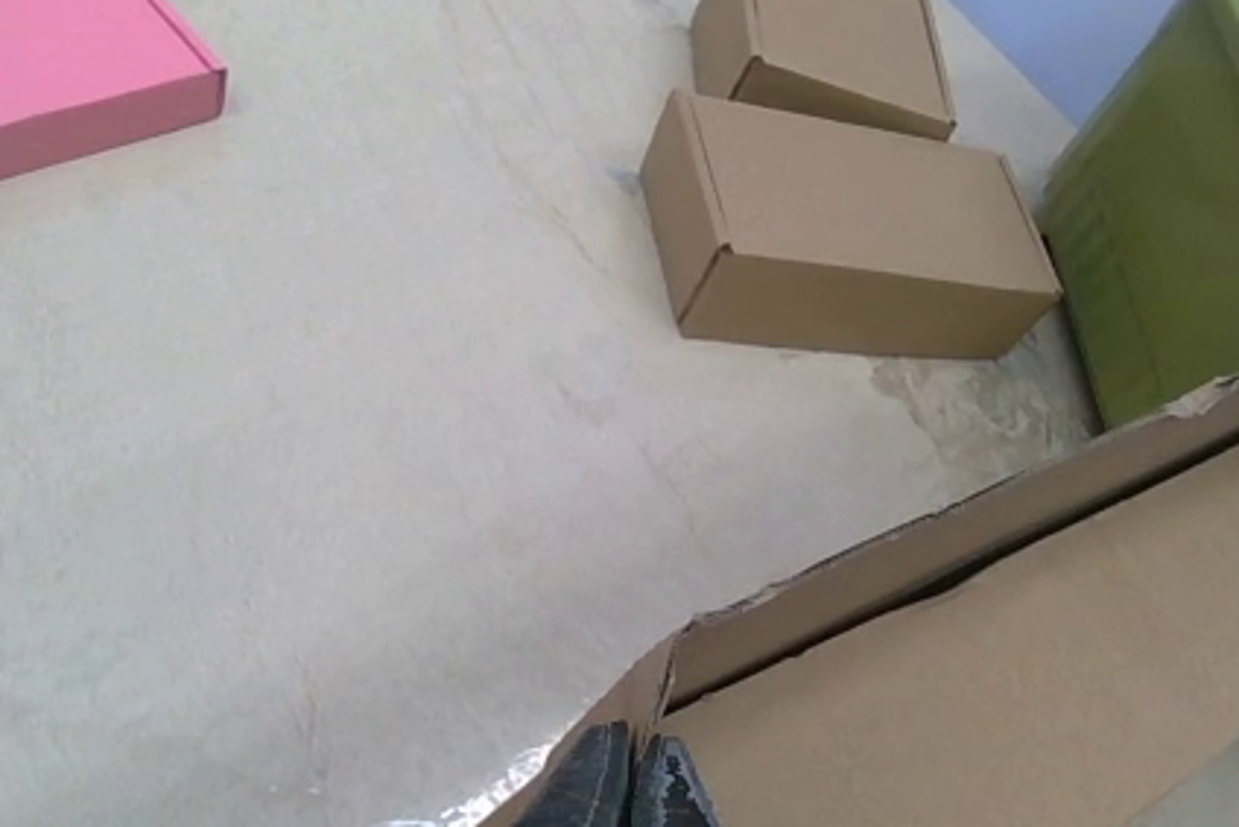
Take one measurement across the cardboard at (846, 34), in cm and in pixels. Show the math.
Physical size: about 12.4 cm
Edge pixels: (699, 5), (940, 53)
Apparent size = sqrt((940 - 699)^2 + (53 - 5)^2) = 246 px
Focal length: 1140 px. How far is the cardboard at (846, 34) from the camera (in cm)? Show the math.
Distance = focal length * physical size / apparent size = 1140 * 12.4 / 246 = 57.5 cm
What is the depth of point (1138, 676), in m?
0.242
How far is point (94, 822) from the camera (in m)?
0.318
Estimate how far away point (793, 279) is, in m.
0.480
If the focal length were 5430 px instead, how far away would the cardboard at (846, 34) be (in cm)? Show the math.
Distance = focal length * physical size / apparent size = 5430 * 12.4 / 246 = 273.7 cm
